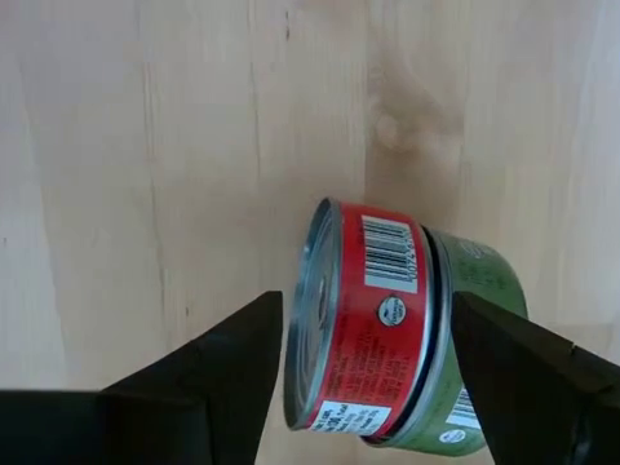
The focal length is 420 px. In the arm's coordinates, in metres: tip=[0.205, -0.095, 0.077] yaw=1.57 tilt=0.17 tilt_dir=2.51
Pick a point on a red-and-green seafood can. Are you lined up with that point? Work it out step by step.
Red-and-green seafood can: at (388, 328)
Where the gripper would land: (367, 302)
Gap right in the picture: about 0.006 m
Gap up in the picture: about -0.008 m
Picture right, in the arm's axes = (cos(yaw), sin(yaw)) = (cos(1.57), sin(1.57)) = (0.001, 1.000)
Picture up, in the arm's axes = (-sin(yaw), cos(yaw)) = (-1.000, 0.001)
Move = gap right * picture right + gap up * picture up = 0.006 * (0.001, 1.000) + (-0.008) * (-1.000, 0.001) = (0.008, 0.006) m
Goal = tip + move = (0.205, -0.095) + (0.008, 0.006) = (0.213, -0.089) m
Distance to move = sqrt(0.008^2 + 0.006^2) = 0.010 m
Lined up (within 0.02 m)? 0.010 < 0.02, so yes
